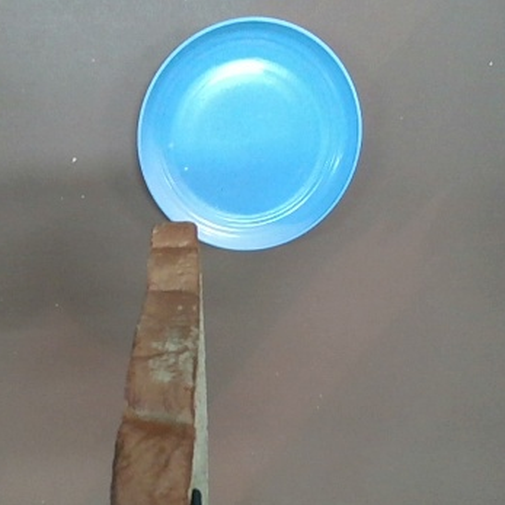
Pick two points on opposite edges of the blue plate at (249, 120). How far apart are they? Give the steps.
True size ≈ 19.7 cm
Edges: (157, 72), (342, 192)
Apparent size = √((342 − 157)² + (192 − 72)²) = 221 px
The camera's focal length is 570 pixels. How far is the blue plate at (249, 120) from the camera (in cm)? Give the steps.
Distance from the camera = focal length × true size / apparent size = 570 × 19.7 / 221 = 50.8 cm
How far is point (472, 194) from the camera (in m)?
0.56
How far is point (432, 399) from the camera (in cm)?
65.9
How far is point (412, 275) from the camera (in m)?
0.59
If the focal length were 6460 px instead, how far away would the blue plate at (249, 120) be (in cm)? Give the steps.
Distance from the camera = focal length × true size / apparent size = 6460 × 19.7 / 221 = 575.8 cm
